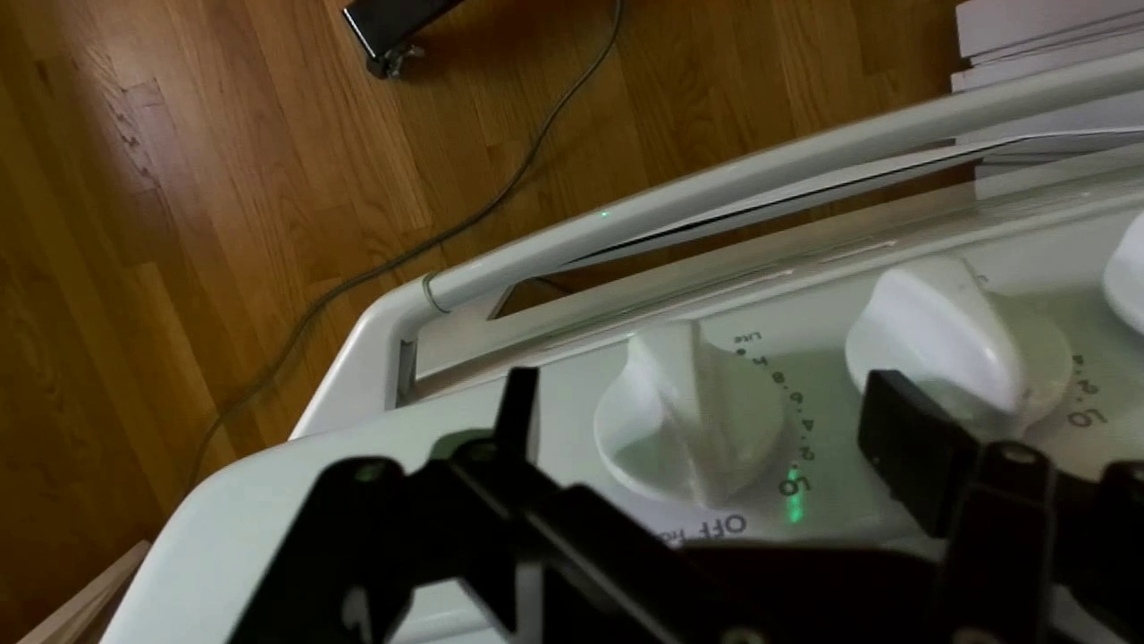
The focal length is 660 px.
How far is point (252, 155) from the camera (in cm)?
103.9
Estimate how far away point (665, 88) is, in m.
0.989
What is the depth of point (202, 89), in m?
1.018
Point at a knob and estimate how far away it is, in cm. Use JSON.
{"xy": [689, 412], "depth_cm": 15.6}
